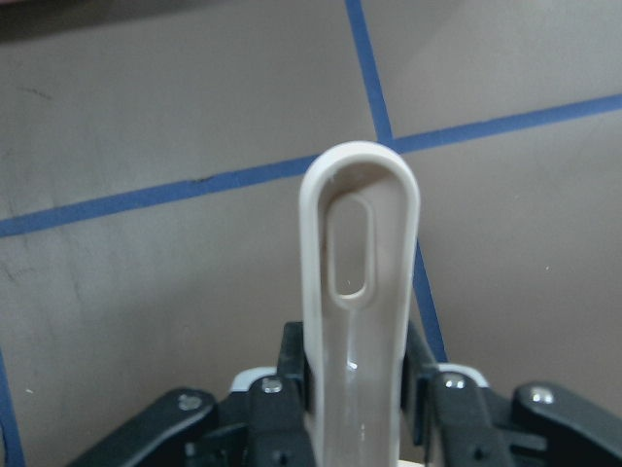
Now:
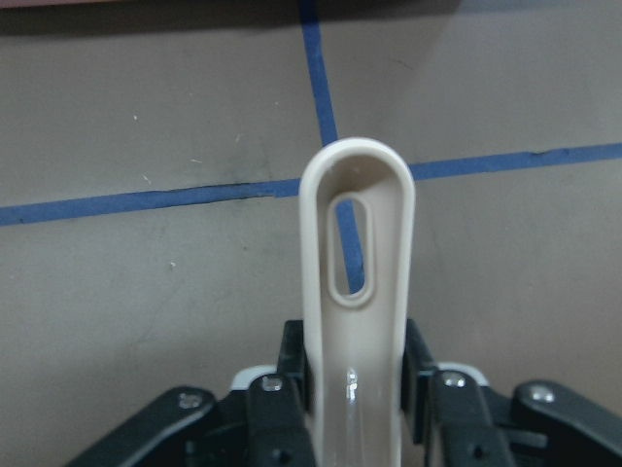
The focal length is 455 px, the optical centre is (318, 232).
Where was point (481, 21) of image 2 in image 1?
[134, 34]
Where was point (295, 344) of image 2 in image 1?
on the gripper
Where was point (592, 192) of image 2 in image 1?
[261, 217]
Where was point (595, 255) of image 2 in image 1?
[262, 286]
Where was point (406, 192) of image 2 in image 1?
moved
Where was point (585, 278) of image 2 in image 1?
[250, 312]
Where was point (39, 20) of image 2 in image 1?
out of view
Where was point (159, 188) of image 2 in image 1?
out of view
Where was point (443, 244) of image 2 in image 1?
[87, 293]
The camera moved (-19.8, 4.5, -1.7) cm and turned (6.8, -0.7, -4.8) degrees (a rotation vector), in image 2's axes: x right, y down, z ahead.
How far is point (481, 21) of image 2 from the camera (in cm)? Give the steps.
Same point in image 1: (134, 34)
Lens distortion: small
Without the rotation = (134, 34) rotated by (-6.8, 0.7, 4.8) degrees = (163, 83)
Disparity in x = 163 - 481 = -318 px
Pixels from centre = 163 - 318 = -155 px
Depth = (focal length * move right - pixels from centre * move ahead) / disparity = (455 * (-19.8) - (-155) * (-1.7)) / (-318) = (-9009 - 263.5) / (-318) = -9272.5 / (-318) = 29.2 cm
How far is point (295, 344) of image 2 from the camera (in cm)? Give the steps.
Same point in image 1: it moves with the camera, so can't triangulate
Depth by eye: about 13.8 cm
